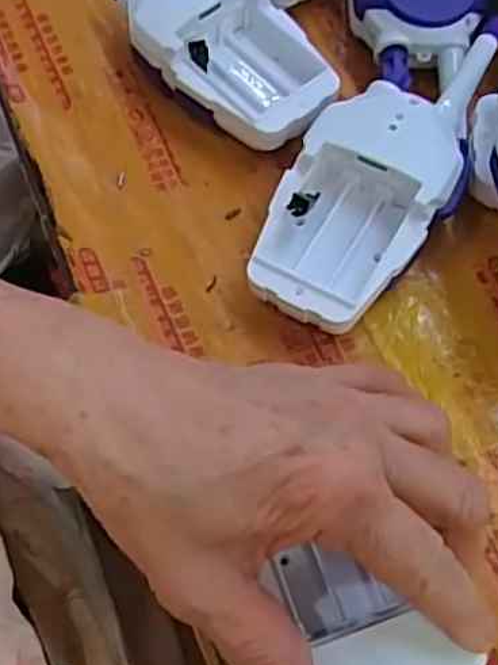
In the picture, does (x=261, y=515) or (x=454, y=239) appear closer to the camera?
(x=261, y=515)

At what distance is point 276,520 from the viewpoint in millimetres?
207

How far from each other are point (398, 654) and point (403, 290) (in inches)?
5.88

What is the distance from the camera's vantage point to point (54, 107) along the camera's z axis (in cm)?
36.8

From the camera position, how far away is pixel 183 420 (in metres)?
0.213

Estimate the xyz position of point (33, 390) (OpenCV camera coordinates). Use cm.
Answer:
(-6.2, 1.7, 21.5)

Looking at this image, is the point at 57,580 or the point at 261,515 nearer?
the point at 261,515

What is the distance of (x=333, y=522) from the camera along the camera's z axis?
0.203m

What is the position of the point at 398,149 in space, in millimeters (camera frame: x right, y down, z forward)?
(61, -75, 314)

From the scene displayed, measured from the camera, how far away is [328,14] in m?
0.395

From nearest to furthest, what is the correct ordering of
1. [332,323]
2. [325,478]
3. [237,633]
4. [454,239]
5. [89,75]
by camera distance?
[325,478], [237,633], [332,323], [454,239], [89,75]

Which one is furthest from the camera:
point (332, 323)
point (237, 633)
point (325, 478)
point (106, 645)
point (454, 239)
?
point (454, 239)

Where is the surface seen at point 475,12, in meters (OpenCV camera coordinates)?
(0.104, -0.147, 0.354)

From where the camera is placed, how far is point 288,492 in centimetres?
20.3

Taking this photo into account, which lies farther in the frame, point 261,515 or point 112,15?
point 112,15

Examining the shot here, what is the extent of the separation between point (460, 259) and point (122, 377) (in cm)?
17.9

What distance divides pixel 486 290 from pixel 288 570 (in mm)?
148

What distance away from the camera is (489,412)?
1.007 feet

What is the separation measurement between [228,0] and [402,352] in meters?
0.182

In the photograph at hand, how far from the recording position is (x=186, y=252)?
33.4 cm

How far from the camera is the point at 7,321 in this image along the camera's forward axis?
0.226 metres

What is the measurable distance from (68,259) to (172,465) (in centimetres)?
14.5

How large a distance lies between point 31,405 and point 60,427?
0.42 inches
